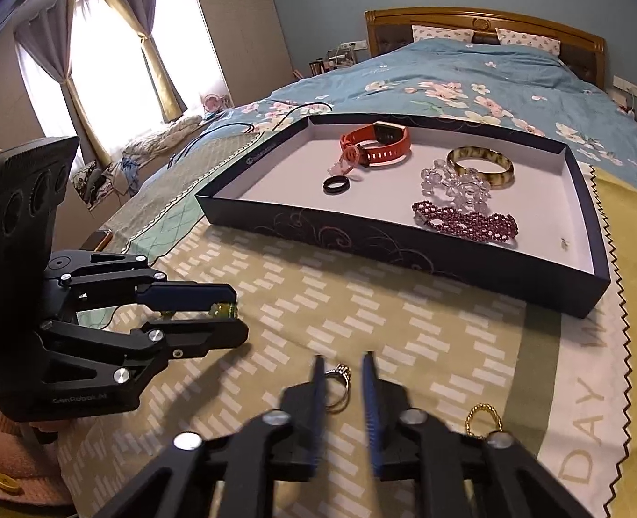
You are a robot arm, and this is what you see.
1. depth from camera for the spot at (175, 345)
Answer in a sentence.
The picture puts the spot at (175, 345) at a depth of 11.8 cm.
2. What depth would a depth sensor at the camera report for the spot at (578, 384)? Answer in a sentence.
The camera sees the spot at (578, 384) at a depth of 8.2 cm.
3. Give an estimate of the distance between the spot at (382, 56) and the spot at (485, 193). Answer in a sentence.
distance from the spot at (382, 56) to the spot at (485, 193) is roughly 176.1 cm
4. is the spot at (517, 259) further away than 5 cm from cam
Yes.
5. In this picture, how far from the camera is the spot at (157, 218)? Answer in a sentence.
The estimated depth of the spot at (157, 218) from the camera is 30.6 cm.
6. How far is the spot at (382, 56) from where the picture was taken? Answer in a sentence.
The camera is separated from the spot at (382, 56) by 142.5 cm.
